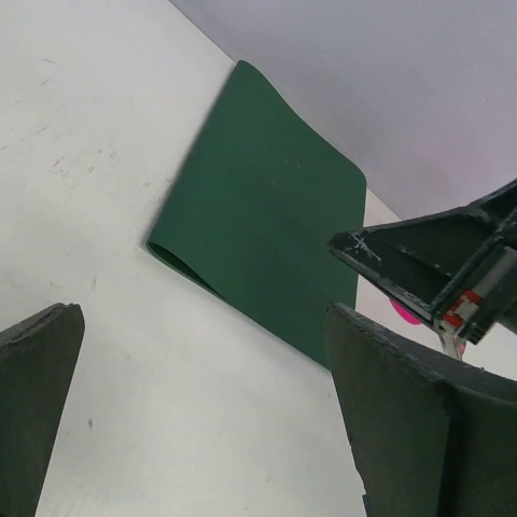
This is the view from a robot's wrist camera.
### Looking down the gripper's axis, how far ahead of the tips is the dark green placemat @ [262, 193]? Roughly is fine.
Estimated 24 centimetres.

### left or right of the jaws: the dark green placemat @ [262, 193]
My answer: right.

